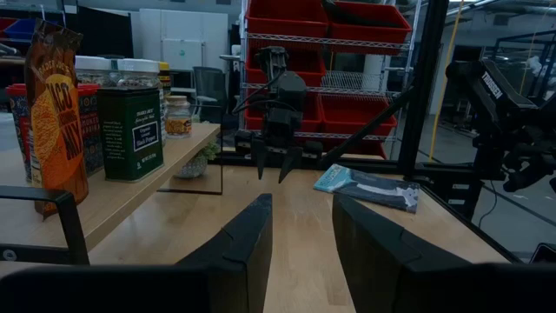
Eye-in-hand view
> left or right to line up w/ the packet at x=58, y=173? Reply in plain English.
To line up with the packet at x=58, y=173, the gripper must shift left.
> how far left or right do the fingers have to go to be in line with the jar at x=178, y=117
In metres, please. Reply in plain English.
The lateral offset of the jar at x=178, y=117 from the gripper fingertips is 0.157 m to the left.
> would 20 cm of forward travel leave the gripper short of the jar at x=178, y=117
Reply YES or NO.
YES.
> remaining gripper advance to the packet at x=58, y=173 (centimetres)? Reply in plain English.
The remaining forward travel before the fingers are even with the packet at x=58, y=173 is 7.7 cm.
